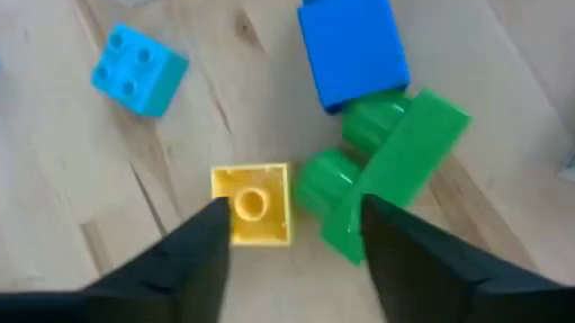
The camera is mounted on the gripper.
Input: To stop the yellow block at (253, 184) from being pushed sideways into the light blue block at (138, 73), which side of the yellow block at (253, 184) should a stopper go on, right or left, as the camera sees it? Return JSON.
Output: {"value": "left"}
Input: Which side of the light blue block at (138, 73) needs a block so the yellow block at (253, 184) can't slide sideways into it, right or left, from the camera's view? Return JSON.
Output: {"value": "right"}
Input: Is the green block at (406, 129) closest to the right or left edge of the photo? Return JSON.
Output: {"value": "right"}
